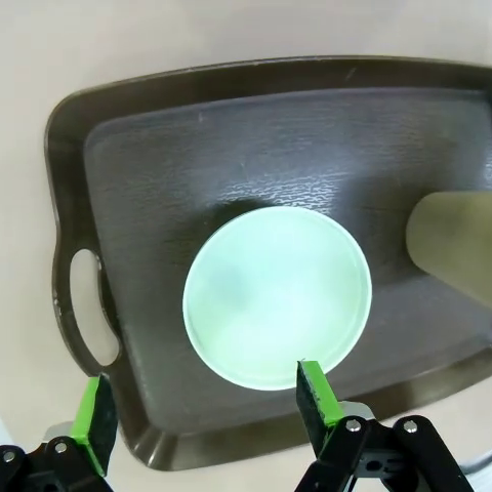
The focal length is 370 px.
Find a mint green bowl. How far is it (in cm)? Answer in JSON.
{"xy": [277, 297], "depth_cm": 26.1}
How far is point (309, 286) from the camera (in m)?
0.257
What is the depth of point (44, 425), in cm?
27.3
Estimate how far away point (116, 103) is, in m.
0.220
